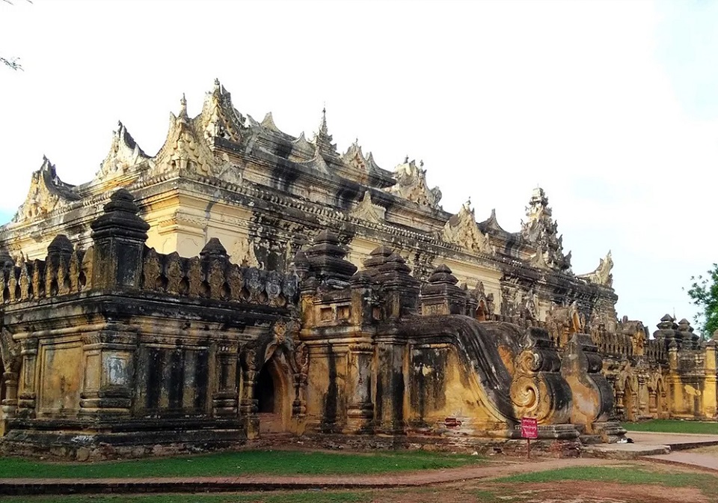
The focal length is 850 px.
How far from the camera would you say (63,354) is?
1553cm

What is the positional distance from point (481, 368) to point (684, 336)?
2540cm

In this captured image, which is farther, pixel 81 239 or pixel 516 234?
pixel 516 234

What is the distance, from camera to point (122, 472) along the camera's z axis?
40.2 ft

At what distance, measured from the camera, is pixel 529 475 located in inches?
488

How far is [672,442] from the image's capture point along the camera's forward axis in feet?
63.9

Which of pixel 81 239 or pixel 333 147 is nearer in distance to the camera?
pixel 81 239

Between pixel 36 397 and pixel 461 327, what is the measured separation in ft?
26.9

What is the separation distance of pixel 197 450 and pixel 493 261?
1095 inches

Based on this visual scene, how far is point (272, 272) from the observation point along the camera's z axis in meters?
18.0

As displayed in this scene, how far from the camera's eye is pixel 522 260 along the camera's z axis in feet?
153

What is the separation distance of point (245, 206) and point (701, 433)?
16057mm

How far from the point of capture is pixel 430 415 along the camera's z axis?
1711cm

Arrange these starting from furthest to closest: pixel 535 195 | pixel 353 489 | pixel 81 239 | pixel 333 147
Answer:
pixel 535 195
pixel 333 147
pixel 81 239
pixel 353 489

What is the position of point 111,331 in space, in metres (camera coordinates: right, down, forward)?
(-4.27, 1.37, 14.66)

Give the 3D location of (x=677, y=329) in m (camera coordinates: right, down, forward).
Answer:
(14.57, 3.57, 38.84)

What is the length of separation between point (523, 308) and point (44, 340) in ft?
71.7

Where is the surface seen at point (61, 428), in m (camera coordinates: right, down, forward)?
(-5.21, 3.10, 14.91)

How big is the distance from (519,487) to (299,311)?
8.38 meters

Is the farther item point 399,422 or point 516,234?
point 516,234

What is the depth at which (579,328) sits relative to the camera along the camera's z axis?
1179 inches

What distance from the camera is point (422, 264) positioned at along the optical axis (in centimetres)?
3706

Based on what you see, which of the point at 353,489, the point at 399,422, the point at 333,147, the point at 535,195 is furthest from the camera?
the point at 535,195
